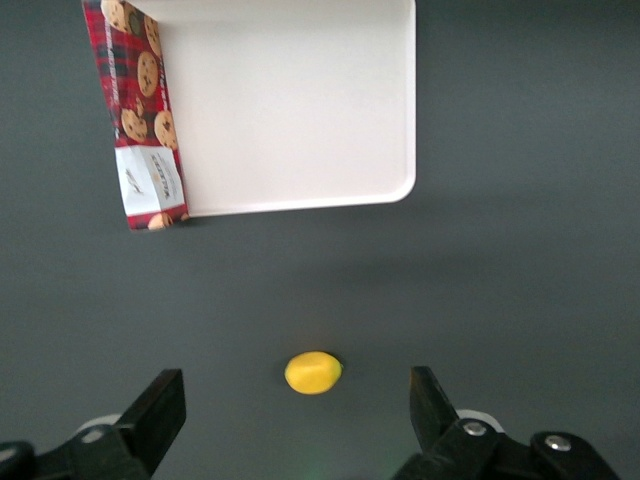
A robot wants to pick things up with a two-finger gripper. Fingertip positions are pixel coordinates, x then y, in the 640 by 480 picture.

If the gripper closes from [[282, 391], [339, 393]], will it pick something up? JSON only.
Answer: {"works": false, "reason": "misses"}

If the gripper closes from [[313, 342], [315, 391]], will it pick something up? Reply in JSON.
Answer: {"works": true}

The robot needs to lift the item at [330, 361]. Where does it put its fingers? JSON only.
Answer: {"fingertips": [[284, 365], [342, 370]]}

